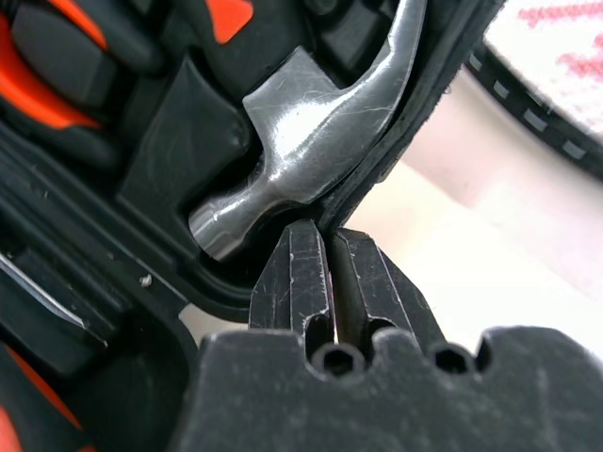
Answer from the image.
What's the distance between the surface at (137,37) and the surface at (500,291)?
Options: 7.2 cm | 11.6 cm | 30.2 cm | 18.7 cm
18.7 cm
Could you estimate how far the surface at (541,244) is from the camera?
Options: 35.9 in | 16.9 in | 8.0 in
8.0 in
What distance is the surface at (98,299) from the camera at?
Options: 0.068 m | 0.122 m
0.122 m
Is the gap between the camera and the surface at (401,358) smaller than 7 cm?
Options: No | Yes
Yes
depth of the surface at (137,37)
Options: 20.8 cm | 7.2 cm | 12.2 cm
12.2 cm
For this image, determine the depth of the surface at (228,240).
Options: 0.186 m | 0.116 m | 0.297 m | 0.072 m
0.116 m
